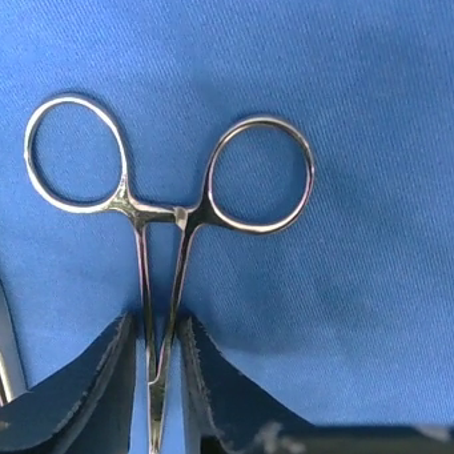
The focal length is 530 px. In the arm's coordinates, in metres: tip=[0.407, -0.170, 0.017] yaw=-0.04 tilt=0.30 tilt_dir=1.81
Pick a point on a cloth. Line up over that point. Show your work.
Cloth: pixel (430, 292)
Going straight down, the gripper lands at: (160, 324)
Offset right in the image ≈ 0.068 m
Offset up in the image ≈ 0.020 m
Image right, in the arm's axes = (cos(yaw), sin(yaw)) = (cos(-0.04), sin(-0.04)) = (0.999, -0.040)
Image up, in the arm's axes = (-sin(yaw), cos(yaw)) = (0.040, 0.999)
Move = offset right × image right + offset up × image up = 0.068 × (0.999, -0.040) + 0.020 × (0.040, 0.999) = (0.069, 0.017) m
Target = tip + move = (0.407, -0.170) + (0.069, 0.017) = (0.476, -0.153) m
Distance to move = √(0.069² + 0.017²) = 0.071 m
Lined up already (within 0.02 m)? 0.071 ≥ 0.02, so no
